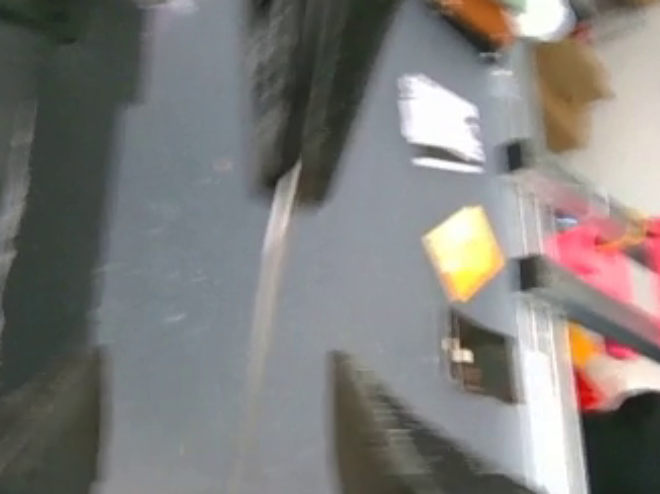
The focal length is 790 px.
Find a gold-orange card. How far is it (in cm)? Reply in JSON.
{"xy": [462, 248], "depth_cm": 60.9}
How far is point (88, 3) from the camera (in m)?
0.41
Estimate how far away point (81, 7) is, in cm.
40.5
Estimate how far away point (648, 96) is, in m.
2.59
